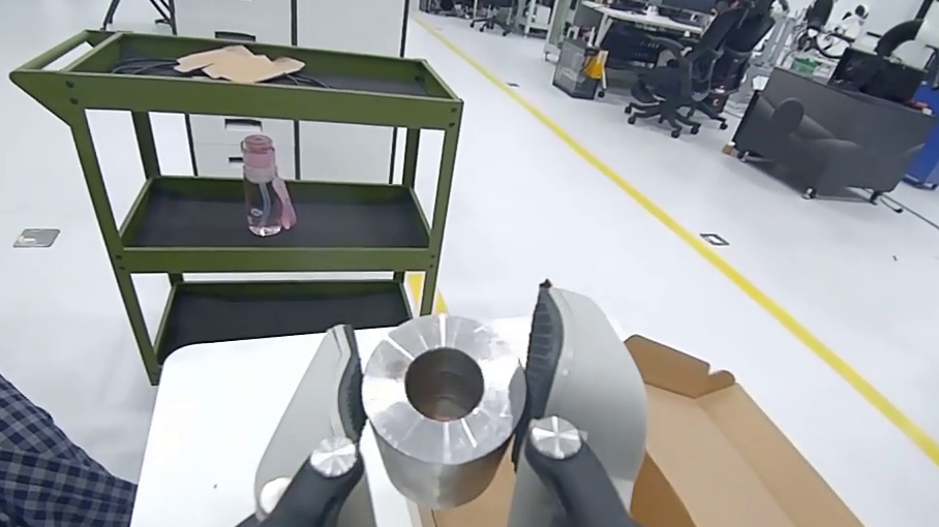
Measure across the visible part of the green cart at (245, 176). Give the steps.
Physical size ≈ 69.1 cm
Edges: (94, 213), (459, 125)
Apparent size = √((459 − 94)² + (213 − 125)²) = 375 px
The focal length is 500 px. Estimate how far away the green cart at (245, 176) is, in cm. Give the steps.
Distance from the camera = focal length × physical size ÷ apparent size = 500 × 69.1 ÷ 375 = 92.1 cm
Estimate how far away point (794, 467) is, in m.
0.557
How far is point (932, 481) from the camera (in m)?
1.401
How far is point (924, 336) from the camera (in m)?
2.037
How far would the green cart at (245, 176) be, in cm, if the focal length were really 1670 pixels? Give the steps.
Distance from the camera = focal length × physical size ÷ apparent size = 1670 × 69.1 ÷ 375 = 307.7 cm
